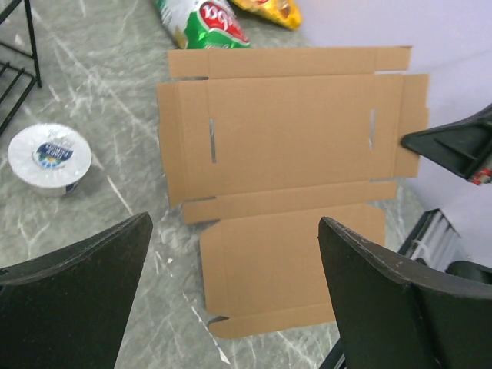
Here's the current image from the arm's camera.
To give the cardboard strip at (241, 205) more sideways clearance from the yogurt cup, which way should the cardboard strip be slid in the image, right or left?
right
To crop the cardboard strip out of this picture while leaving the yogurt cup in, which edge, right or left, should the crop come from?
right
